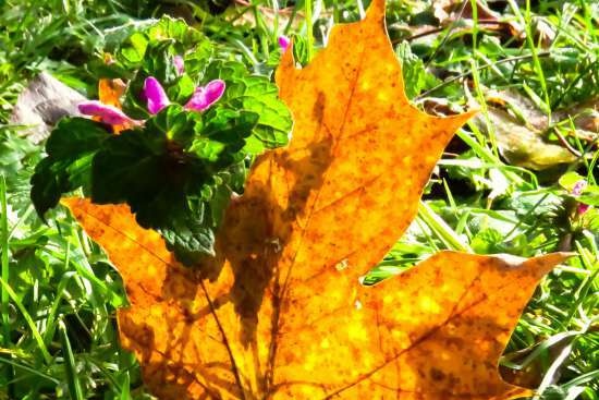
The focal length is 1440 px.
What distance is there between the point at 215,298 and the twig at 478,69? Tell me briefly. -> Close to 15.9cm.
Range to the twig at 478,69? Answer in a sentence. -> It's about 39.4cm away.
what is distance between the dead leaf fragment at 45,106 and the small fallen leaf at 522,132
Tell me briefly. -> 12.9cm or so.
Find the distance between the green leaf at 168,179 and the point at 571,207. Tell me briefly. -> Approximately 11.2cm.
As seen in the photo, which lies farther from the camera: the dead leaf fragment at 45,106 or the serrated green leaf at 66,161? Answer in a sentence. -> The dead leaf fragment is farther.
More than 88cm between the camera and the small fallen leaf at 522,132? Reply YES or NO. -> NO
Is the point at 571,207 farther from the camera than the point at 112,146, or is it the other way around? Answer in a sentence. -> It would be the point at 571,207.
